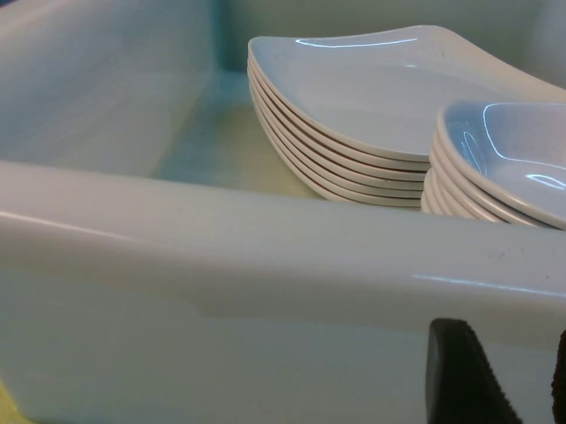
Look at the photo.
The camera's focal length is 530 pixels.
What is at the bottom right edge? Black gripper fingertips
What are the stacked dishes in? The stacked dishes are in a white tub.
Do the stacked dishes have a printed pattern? No, they look plain and glossy, with only light reflections on them.
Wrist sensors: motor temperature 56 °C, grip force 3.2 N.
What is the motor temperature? 56 °C
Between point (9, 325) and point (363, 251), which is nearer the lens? Point (363, 251)
